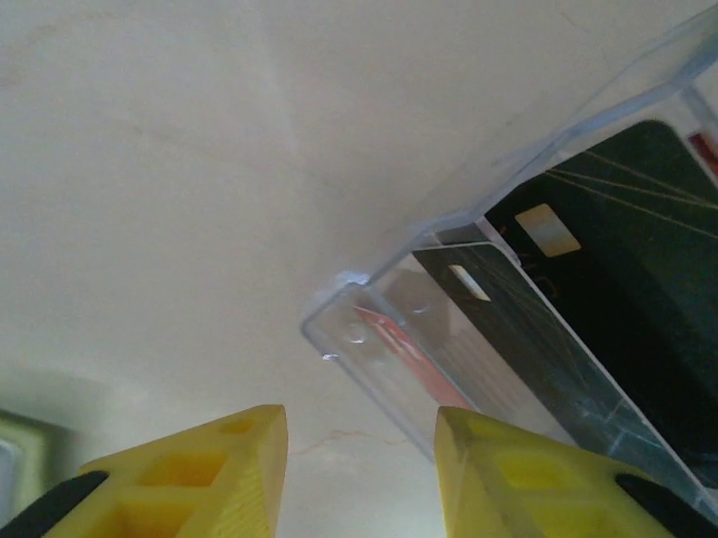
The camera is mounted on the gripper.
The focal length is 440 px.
In a straight line, how far is the red card at (410,349) from the fingertips? Give it in meters. Roughly is fine. Number only. Answer: 0.06
